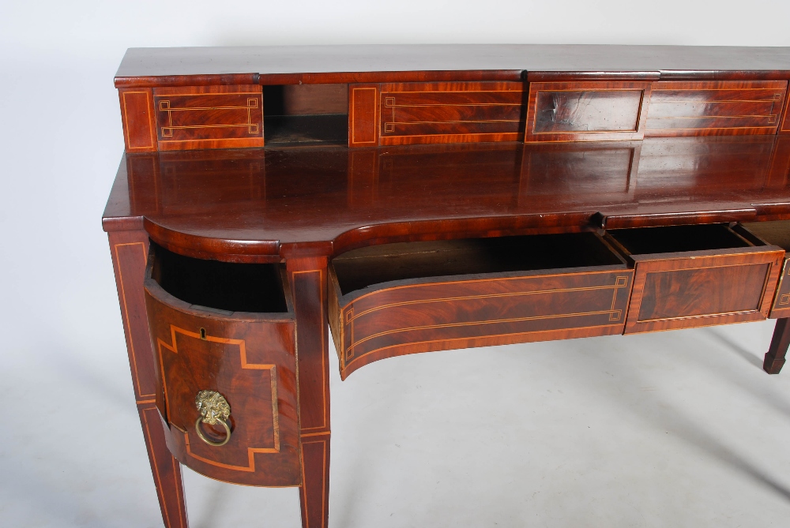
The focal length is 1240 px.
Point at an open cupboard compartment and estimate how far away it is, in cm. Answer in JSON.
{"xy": [225, 367], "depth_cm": 214.1}
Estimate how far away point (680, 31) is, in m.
3.360
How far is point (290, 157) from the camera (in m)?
2.560
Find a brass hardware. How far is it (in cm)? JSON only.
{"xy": [212, 415], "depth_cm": 217.7}
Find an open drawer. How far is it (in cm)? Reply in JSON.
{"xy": [472, 293], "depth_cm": 228.3}
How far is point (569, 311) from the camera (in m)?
2.350
